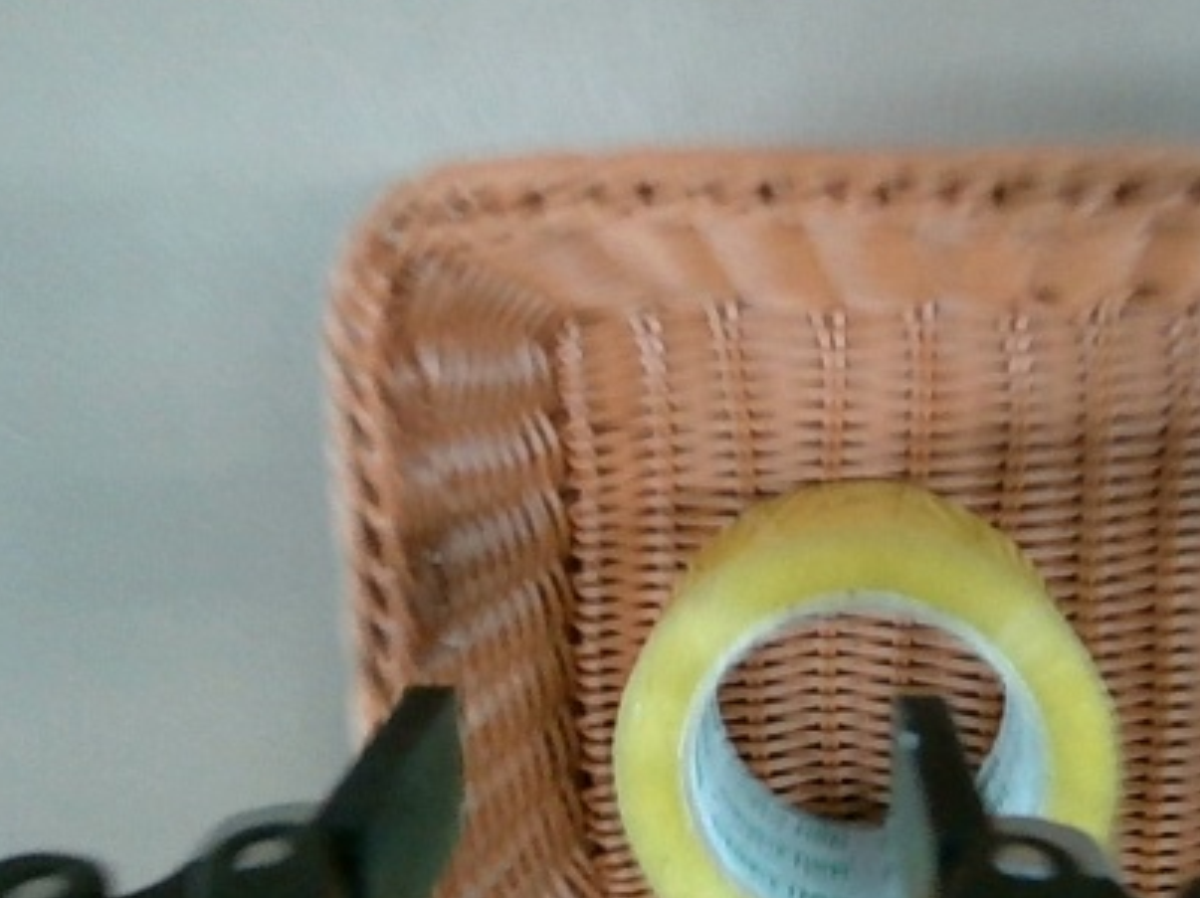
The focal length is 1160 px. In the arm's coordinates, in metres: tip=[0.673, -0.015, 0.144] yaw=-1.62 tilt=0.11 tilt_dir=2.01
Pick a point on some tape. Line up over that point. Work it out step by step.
Tape: pixel (786, 890)
Where the gripper would land: (741, 572)
Error right in the image ≈ 0.009 m
Error up in the image ≈ -0.081 m
Image right, in the arm's axes = (cos(yaw), sin(yaw)) = (cos(-1.62), sin(-1.62)) = (-0.049, -0.999)
Image up, in the arm's axes = (-sin(yaw), cos(yaw)) = (0.999, -0.049)
Move = error right · image right + error up · image up = 0.009 · (-0.049, -0.999) + (-0.081) · (0.999, -0.049) = (-0.081, -0.005) m
Target = tip + move = (0.673, -0.015) + (-0.081, -0.005) = (0.592, -0.020) m
Distance to move = √((-0.081)² + (-0.005)²) = 0.081 m
Lined up before the move (within 0.02 m)? 0.081 ≥ 0.02, so no
